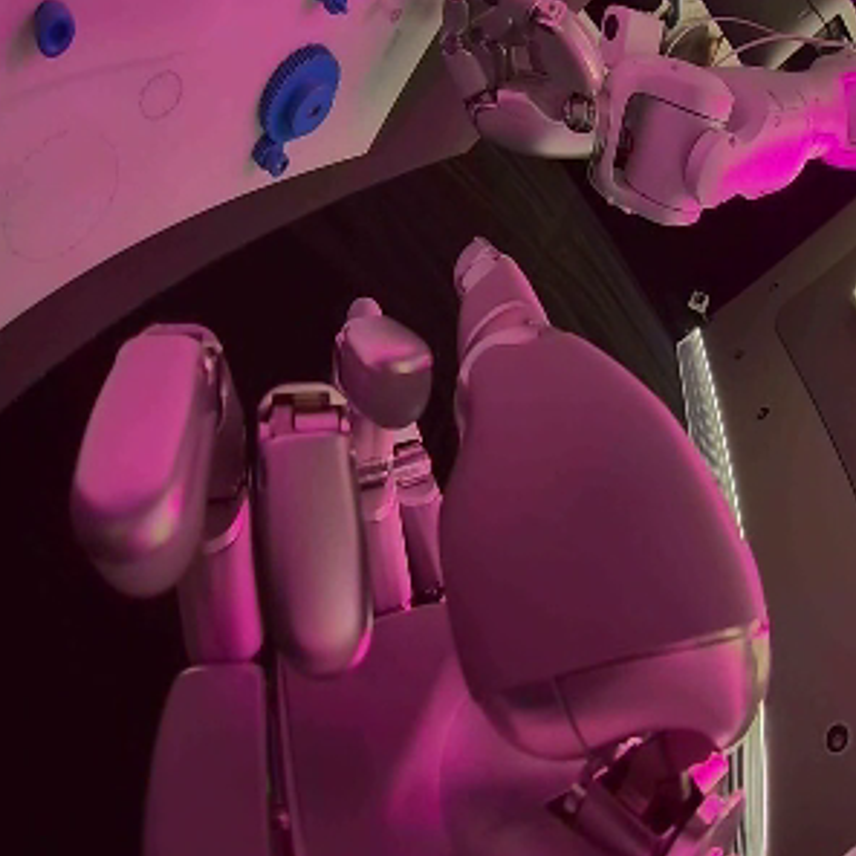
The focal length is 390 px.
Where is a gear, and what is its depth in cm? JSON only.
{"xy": [299, 99], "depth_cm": 20.7}
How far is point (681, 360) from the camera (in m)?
2.776
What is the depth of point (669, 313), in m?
2.666
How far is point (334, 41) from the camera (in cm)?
21.3
